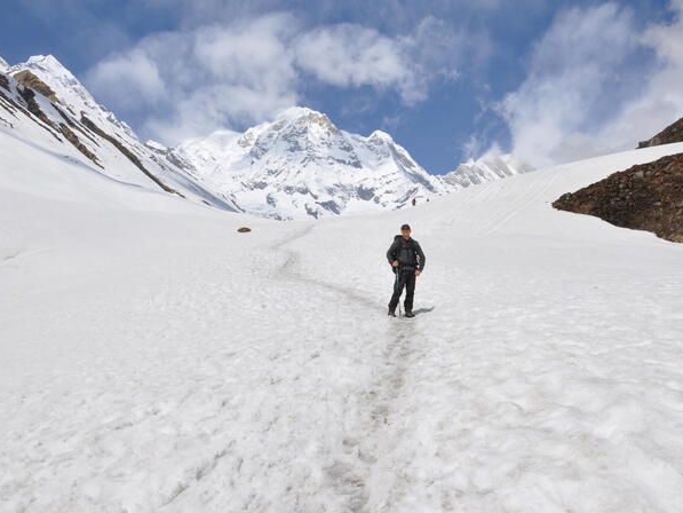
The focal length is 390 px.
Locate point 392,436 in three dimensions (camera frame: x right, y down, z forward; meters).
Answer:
(0.78, 2.73, 5.85)

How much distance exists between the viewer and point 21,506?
461 centimetres

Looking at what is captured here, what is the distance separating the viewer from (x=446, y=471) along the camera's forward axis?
15.6 feet

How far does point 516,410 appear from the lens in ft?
18.4

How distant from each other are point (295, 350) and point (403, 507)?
5.41m

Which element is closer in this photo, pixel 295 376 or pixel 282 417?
pixel 282 417

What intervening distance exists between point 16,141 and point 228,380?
70996 mm

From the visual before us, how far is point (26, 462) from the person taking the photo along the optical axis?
5406 millimetres

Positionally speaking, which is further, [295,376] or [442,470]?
[295,376]

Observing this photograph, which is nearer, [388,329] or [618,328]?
[618,328]

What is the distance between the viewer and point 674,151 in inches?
1197

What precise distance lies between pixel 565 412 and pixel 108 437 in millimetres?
6628

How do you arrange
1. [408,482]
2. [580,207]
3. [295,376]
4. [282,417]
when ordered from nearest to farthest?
[408,482] → [282,417] → [295,376] → [580,207]

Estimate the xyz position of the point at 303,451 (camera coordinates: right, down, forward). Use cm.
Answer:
(-55, 284, 563)

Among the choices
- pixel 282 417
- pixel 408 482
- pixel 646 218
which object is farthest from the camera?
pixel 646 218

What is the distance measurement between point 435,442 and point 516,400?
150 cm

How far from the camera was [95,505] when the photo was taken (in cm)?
459

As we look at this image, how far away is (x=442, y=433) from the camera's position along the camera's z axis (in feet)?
18.3

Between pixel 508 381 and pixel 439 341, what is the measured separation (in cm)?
319

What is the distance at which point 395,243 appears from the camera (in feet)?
44.3

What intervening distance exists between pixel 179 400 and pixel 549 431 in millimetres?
6009

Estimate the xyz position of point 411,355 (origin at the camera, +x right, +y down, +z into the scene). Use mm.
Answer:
(1659, 2362, 9224)

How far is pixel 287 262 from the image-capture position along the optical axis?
24.2 metres
